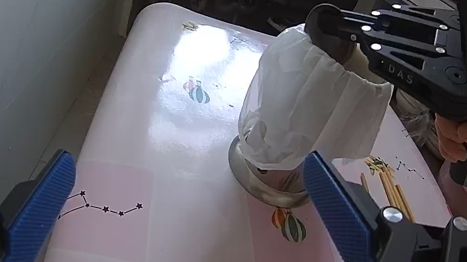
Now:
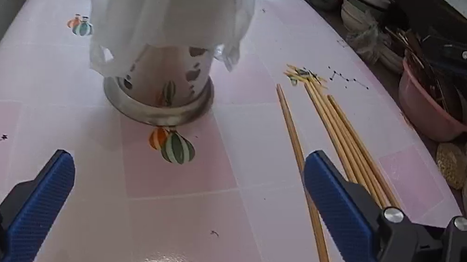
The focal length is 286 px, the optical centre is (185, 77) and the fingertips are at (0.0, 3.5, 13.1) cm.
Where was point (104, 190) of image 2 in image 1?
out of view
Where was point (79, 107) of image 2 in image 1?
[209, 182]
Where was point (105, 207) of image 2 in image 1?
out of view
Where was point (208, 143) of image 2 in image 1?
[314, 225]
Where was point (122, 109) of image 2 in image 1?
[249, 189]
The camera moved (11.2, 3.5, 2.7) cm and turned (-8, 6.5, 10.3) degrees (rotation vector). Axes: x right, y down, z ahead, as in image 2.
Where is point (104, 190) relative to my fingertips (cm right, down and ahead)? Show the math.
In image 1: out of view, so can't triangulate
Estimated depth ≈ 20.6 cm
Right of the camera ≈ -6.4 cm
Down from the camera ≈ 8.9 cm
From the fingertips = (right, down, depth) − fingertips = (-6.4, 8.9, 20.6) − (0.0, 3.5, 13.1) = (-6.4, 5.4, 7.5) cm
Between the fingers? no
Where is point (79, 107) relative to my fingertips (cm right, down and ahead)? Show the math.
In image 1: (209, 182)
Lens distortion: too large to triangulate
Estimated depth ≈ 26.4 cm
Right of the camera ≈ -10.4 cm
Down from the camera ≈ 3.0 cm
From the fingertips = (right, down, depth) − fingertips = (-10.4, 3.0, 26.4) − (0.0, 3.5, 13.1) = (-10.4, -0.5, 13.3) cm
Between the fingers? no
